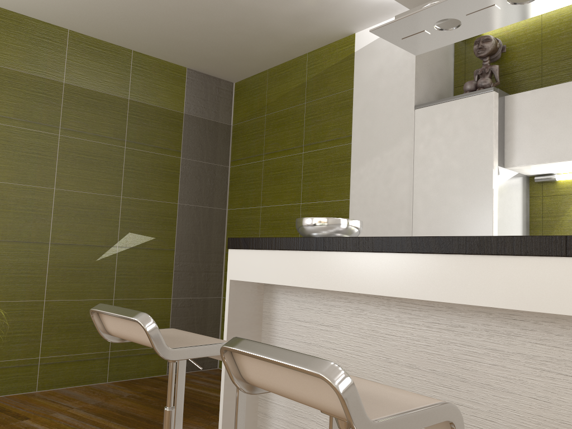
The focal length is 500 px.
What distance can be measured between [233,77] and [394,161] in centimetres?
210

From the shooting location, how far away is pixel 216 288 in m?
4.65

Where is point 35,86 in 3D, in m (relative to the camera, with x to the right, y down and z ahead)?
(-1.87, -0.95, 3.69)

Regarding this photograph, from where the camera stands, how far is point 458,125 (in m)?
2.99

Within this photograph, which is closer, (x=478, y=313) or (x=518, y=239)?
(x=518, y=239)

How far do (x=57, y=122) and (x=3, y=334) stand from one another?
5.24ft

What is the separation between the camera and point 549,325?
1429 mm

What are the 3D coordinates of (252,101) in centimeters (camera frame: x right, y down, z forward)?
(-32, -105, 463)

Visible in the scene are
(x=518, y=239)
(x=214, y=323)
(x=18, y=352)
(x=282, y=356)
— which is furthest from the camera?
(x=214, y=323)

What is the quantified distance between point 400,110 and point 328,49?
37.5 inches

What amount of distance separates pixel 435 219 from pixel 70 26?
3.07 meters

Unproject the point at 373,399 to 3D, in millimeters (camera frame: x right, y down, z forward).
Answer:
(195, 413, 1104)

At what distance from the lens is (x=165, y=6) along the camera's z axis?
3435mm

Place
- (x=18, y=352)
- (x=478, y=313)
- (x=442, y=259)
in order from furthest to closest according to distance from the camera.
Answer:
(x=18, y=352)
(x=478, y=313)
(x=442, y=259)

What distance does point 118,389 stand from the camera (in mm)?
3776

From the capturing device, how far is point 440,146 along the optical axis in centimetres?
307

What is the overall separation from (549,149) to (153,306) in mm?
3202

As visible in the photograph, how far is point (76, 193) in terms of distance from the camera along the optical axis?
3.86 metres

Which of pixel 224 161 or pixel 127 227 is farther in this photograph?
pixel 224 161

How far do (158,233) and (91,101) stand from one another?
120 centimetres

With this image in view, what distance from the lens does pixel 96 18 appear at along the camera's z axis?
366 cm

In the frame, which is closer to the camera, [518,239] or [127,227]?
[518,239]

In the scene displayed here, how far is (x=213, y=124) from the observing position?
470 centimetres
